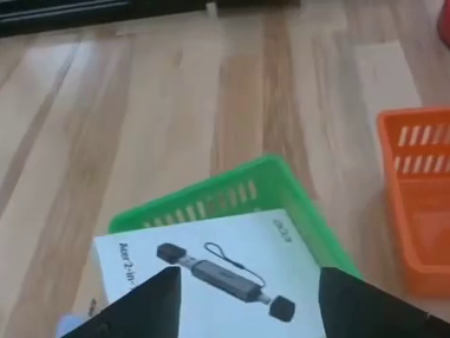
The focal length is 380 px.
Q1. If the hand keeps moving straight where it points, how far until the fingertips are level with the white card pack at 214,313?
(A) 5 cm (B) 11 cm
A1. A

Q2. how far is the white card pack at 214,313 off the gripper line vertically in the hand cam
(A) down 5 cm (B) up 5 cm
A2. A

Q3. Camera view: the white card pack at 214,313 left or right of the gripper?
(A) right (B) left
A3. B

